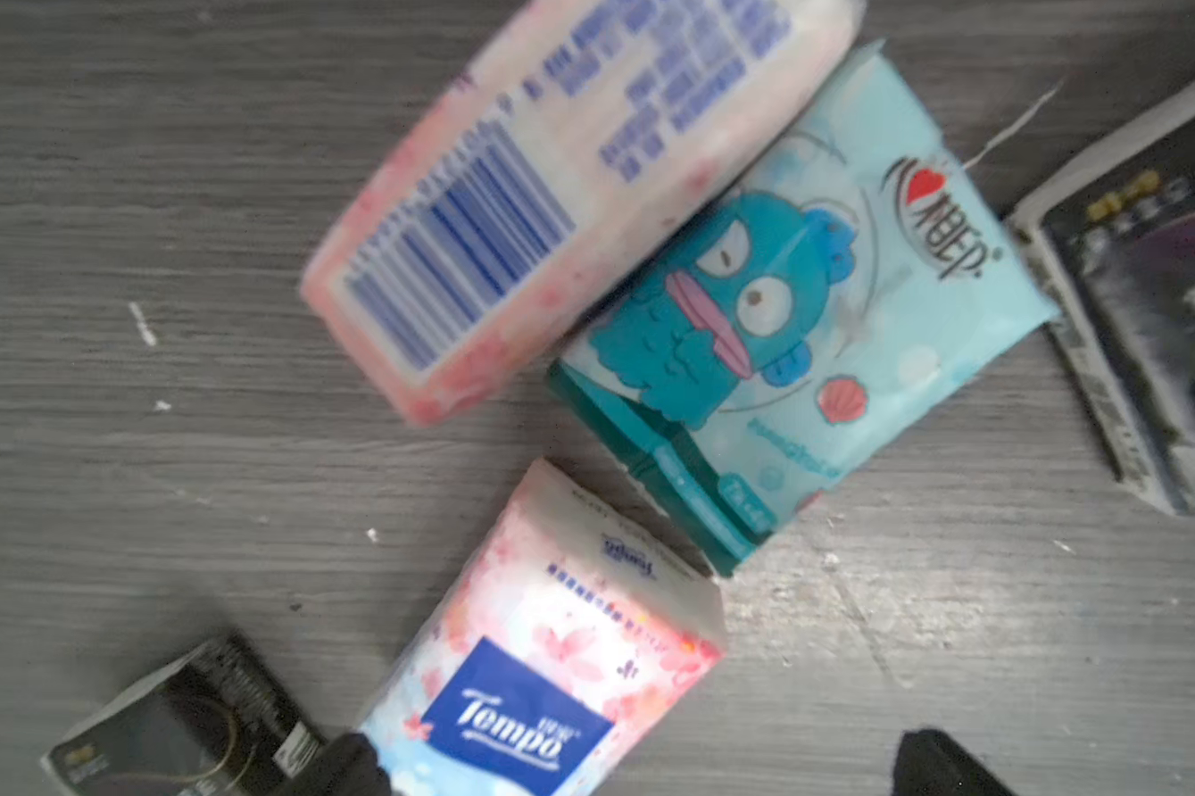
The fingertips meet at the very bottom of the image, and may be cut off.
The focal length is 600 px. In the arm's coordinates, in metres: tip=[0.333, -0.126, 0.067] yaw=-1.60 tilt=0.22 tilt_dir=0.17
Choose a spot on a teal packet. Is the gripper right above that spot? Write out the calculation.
Teal packet: pixel (776, 312)
Spot straight below the gripper: (632, 663)
Gap right in the image ≈ 0.024 m
Gap up in the image ≈ 0.066 m
Image right, in the arm's axes = (cos(yaw), sin(yaw)) = (cos(-1.60), sin(-1.60)) = (-0.029, -1.000)
Image up, in the arm's axes = (-sin(yaw), cos(yaw)) = (1.000, -0.029)
Move = gap right · image right + gap up · image up = 0.024 · (-0.029, -1.000) + 0.066 · (1.000, -0.029) = (0.065, -0.026) m
Goal = tip + move = (0.333, -0.126) + (0.065, -0.026) = (0.398, -0.152) m
Length of the move = √(0.065² + (-0.026)²) = 0.070 m
Lined up (within 0.02 m)? 0.070 ≥ 0.02, so no
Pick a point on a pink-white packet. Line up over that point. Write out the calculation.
Pink-white packet: pixel (546, 701)
Spot straight below the gripper: (632, 663)
Gap right in the image ≈ -0.018 m
Gap up in the image ≈ -0.009 m
Image right, in the arm's axes = (cos(yaw), sin(yaw)) = (cos(-1.60), sin(-1.60)) = (-0.029, -1.000)
Image up, in the arm's axes = (-sin(yaw), cos(yaw)) = (1.000, -0.029)
Move = gap right · image right + gap up · image up = -0.018 · (-0.029, -1.000) + (-0.009) · (1.000, -0.029) = (-0.008, 0.018) m
Goal = tip + move = (0.333, -0.126) + (-0.008, 0.018) = (0.325, -0.108) m
Length of the move = √((-0.008)² + 0.018²) = 0.01970 m
Lined up to begin with (within 0.02 m)? 0.01970 < 0.02, so yes
